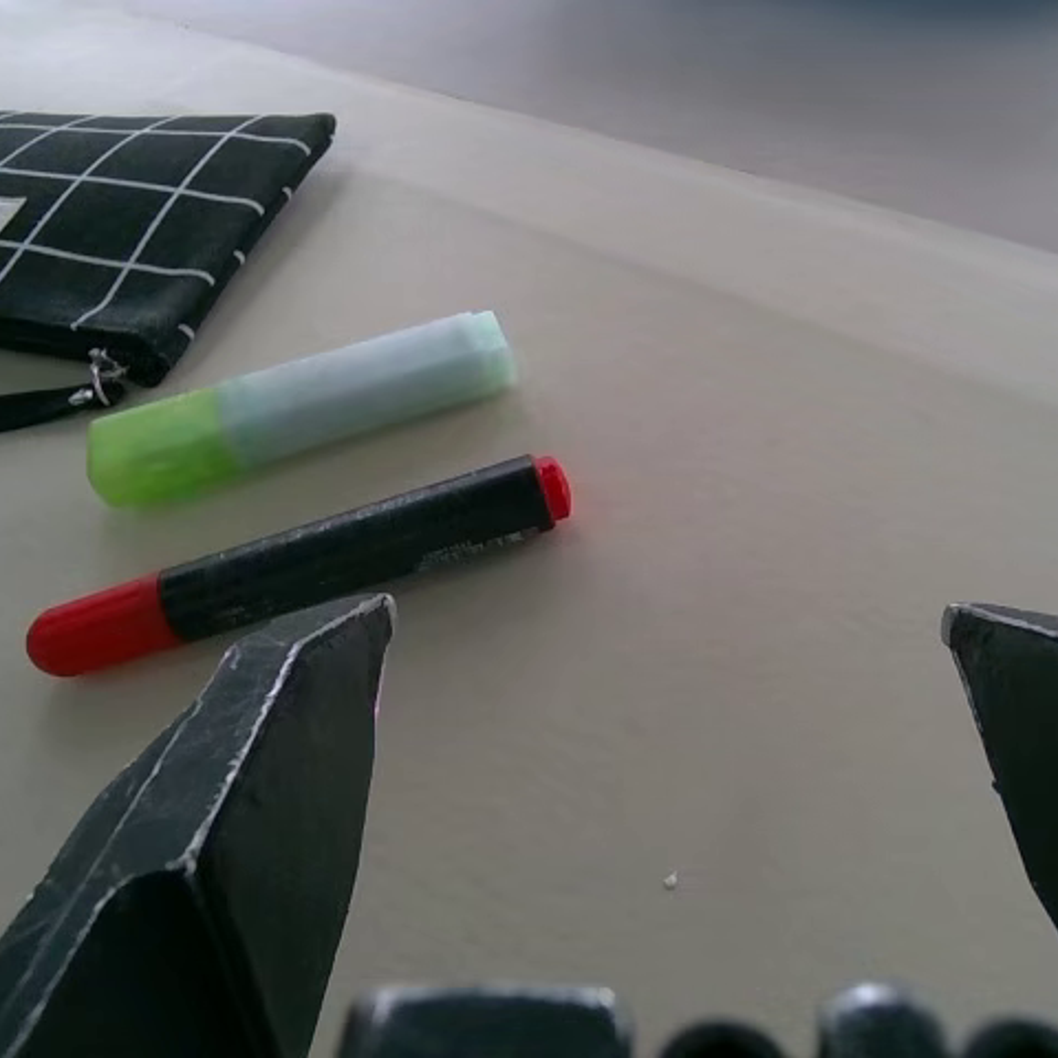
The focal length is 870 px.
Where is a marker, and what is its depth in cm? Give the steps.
Pixel: (309, 563)
Endpoints: (30, 654), (567, 483)
Size in the image = √((567 - 30)² + (654 - 483)²) = 564 px
Real size ≈ 11.9 cm
Distance from the camera = focal length · real size / size in the image = 870 · 11.9 / 564 = 18.4 cm
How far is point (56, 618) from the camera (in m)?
0.183
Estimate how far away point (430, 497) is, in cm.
18.9
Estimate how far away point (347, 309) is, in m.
0.251
